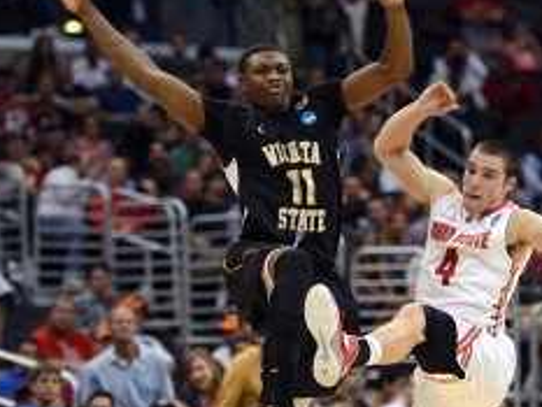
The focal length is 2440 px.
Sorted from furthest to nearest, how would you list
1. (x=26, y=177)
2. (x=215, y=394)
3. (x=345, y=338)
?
1. (x=26, y=177)
2. (x=215, y=394)
3. (x=345, y=338)

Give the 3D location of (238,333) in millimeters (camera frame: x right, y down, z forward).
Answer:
(-275, 1099, 20599)

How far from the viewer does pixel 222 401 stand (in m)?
18.5

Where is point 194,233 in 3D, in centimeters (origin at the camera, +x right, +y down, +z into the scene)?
(-75, 30, 2386)

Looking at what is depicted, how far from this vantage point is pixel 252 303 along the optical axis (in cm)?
1126

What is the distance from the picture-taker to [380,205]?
2398cm

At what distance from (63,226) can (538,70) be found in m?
8.70

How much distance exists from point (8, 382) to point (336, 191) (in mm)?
7757

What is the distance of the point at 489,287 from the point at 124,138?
1382cm

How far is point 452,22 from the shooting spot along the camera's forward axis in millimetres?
30286

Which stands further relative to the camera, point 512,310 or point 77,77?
point 77,77

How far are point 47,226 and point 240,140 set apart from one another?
1172cm

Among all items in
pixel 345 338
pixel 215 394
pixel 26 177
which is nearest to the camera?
pixel 345 338

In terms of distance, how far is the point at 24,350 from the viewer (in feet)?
66.4

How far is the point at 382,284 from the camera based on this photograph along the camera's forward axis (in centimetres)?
2225

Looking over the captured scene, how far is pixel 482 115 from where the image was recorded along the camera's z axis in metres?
28.6

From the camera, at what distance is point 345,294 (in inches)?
450

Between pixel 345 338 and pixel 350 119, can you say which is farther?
pixel 350 119

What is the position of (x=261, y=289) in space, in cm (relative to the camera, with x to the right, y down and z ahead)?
(-4, 40, 1121)

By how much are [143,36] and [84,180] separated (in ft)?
19.0

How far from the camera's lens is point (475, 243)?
11837mm

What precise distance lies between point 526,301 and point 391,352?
12.6 meters

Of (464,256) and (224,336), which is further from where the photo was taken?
(224,336)
